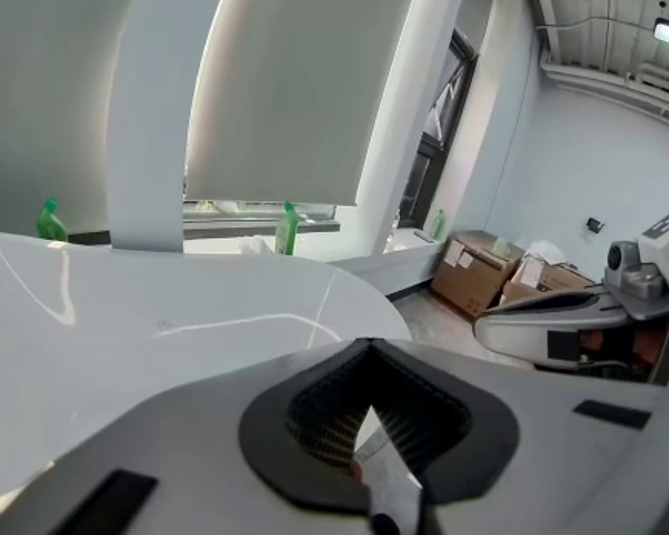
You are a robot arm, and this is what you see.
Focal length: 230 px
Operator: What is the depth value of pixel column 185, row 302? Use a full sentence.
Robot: Pixel column 185, row 302 lies at roughly 62.2 cm from the camera.
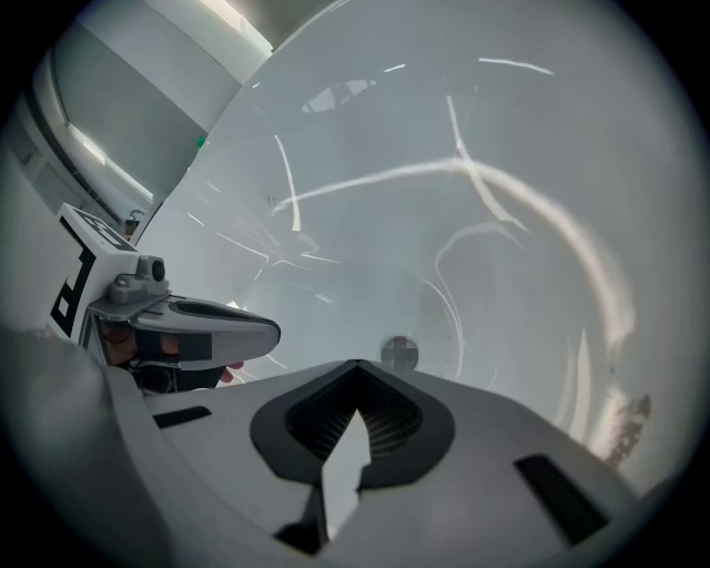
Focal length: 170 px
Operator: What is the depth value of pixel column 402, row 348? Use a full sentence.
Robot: Pixel column 402, row 348 lies at roughly 27.7 cm from the camera.
